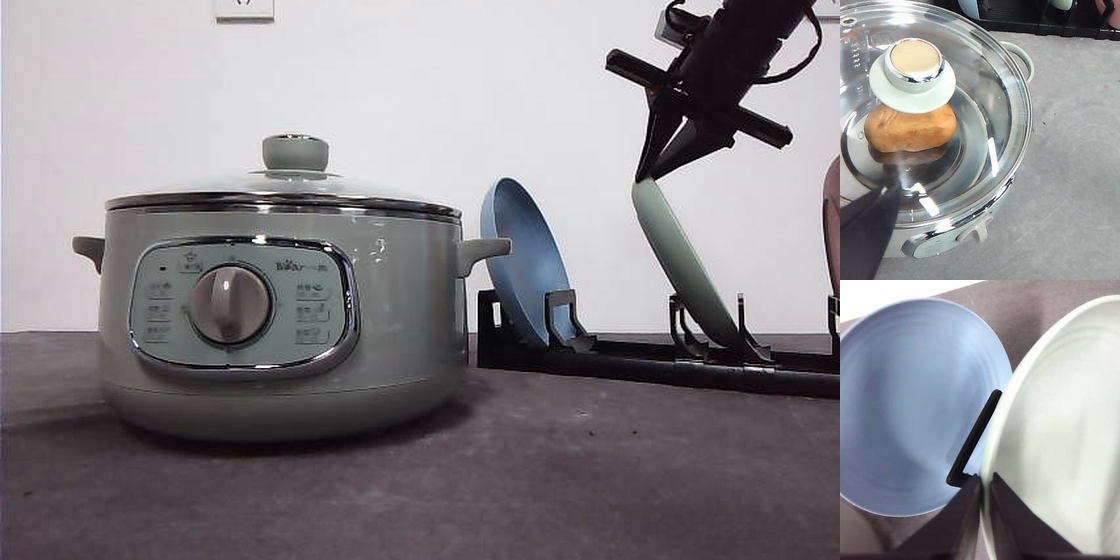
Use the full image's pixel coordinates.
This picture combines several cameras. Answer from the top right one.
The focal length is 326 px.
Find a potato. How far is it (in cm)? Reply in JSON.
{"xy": [912, 128], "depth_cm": 34.1}
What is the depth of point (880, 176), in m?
0.363
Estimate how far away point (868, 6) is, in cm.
34.8
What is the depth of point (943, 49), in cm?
39.8
